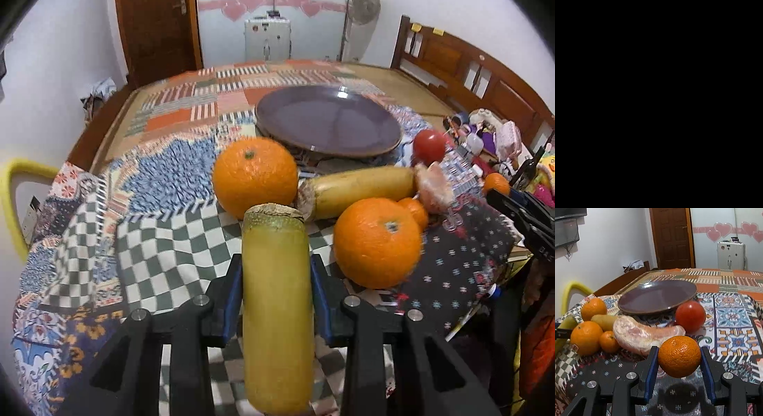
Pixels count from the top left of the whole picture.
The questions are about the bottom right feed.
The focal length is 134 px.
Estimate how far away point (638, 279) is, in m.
1.22
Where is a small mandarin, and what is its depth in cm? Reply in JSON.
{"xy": [679, 356], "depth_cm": 9.7}
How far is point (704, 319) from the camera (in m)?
0.20
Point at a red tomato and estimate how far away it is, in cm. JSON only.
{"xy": [690, 316], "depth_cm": 19.3}
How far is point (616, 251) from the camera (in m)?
1.68
